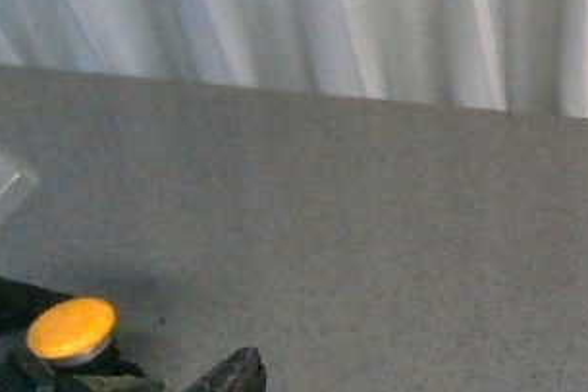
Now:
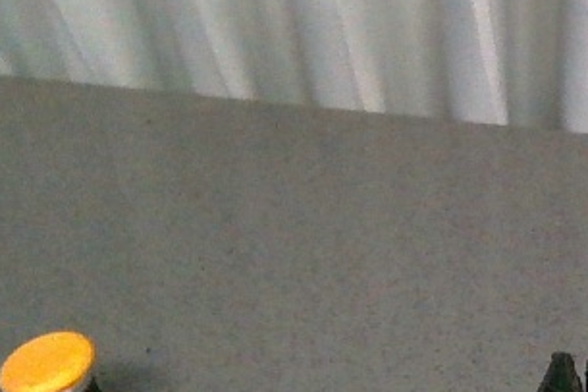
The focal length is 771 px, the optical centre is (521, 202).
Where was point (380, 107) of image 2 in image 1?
[382, 93]
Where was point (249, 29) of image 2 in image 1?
[254, 19]
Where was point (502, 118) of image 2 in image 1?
[500, 103]
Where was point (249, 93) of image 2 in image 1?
[255, 81]
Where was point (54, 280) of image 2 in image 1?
[69, 257]
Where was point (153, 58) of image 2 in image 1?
[160, 48]
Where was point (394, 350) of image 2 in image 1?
[397, 319]
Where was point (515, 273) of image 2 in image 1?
[514, 248]
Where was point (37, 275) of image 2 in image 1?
[52, 251]
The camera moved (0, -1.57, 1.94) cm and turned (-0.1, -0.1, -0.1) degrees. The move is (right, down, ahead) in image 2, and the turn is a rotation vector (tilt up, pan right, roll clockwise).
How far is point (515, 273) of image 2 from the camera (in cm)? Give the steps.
Match in image 1: (514, 248)
Lens distortion: small
Corrected for the turn = (514, 248) rotated by (0.1, 0.1, 0.1) degrees = (515, 247)
Parallax in y = 247 − 273 = -26 px
Pixels from centre = 247 − 202 = 45 px
Depth = (focal length × move down − pixels from centre × move ahead) / parallax = (771 × (-1.57) − 45 × 1.94) / (-26) = (-1210.47 − 87.3) / (-26) = -1297.77 / (-26) = 49.9 cm
